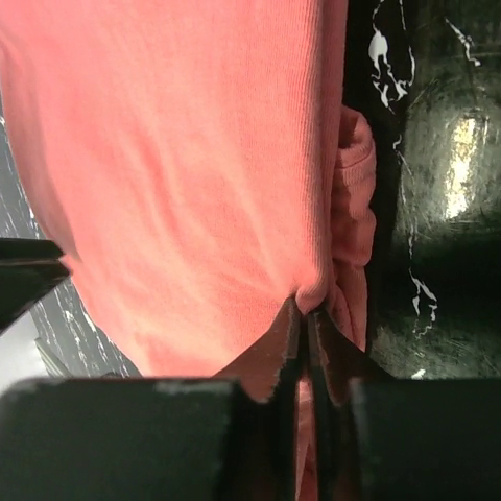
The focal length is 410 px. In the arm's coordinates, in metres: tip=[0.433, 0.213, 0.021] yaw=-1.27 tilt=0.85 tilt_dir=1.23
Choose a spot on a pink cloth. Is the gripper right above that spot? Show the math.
Pink cloth: pixel (196, 176)
Spot straight below the gripper: (325, 296)
Offset right in the image ≈ -0.037 m
Offset up in the image ≈ 0.045 m
Image right, in the arm's axes = (cos(yaw), sin(yaw)) = (cos(-1.27), sin(-1.27)) = (0.296, -0.955)
Image up, in the arm's axes = (-sin(yaw), cos(yaw)) = (0.955, 0.296)
Move = offset right × image right + offset up × image up = -0.037 × (0.296, -0.955) + 0.045 × (0.955, 0.296) = (0.032, 0.049) m
Target = tip + move = (0.433, 0.213) + (0.032, 0.049) = (0.465, 0.262) m
Distance to move = √(0.032² + 0.049²) = 0.059 m
Lined up (within 0.02 m)? 0.059 ≥ 0.02, so no
